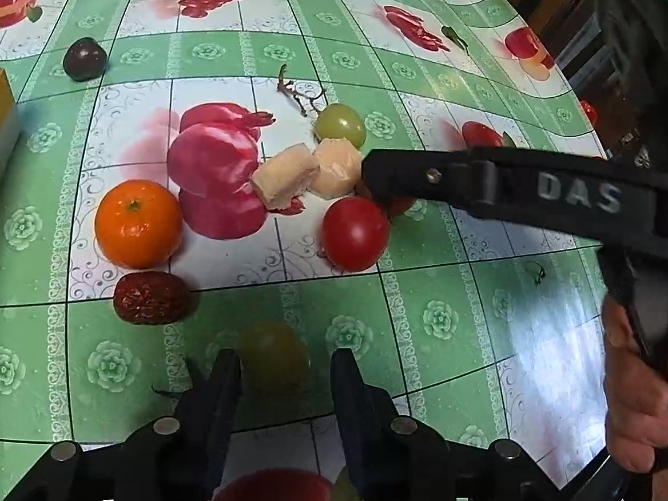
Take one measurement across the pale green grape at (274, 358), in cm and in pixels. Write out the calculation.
Physical size ≈ 2.6 cm
Opposite edges: (274, 321), (274, 394)
Size in the image = 394 - 321 = 73 px
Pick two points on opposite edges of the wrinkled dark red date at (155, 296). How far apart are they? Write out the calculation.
Physical size ≈ 2.0 cm
Opposite edges: (155, 270), (155, 325)
Size in the image = 325 - 270 = 55 px
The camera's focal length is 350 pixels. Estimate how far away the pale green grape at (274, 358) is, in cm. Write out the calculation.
Distance = focal length * physical size / size in the image = 350 * 2.6 / 73 = 12.5 cm
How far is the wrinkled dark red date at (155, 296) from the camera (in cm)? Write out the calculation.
Distance = focal length * physical size / size in the image = 350 * 2.0 / 55 = 12.7 cm
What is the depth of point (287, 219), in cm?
16.4
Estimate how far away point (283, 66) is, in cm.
20.6
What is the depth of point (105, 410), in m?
0.116
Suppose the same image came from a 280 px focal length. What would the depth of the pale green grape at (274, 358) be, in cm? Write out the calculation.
Distance = focal length * physical size / size in the image = 280 * 2.6 / 73 = 10.0 cm
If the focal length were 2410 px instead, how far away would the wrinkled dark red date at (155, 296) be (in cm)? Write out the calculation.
Distance = focal length * physical size / size in the image = 2410 * 2.0 / 55 = 87.6 cm
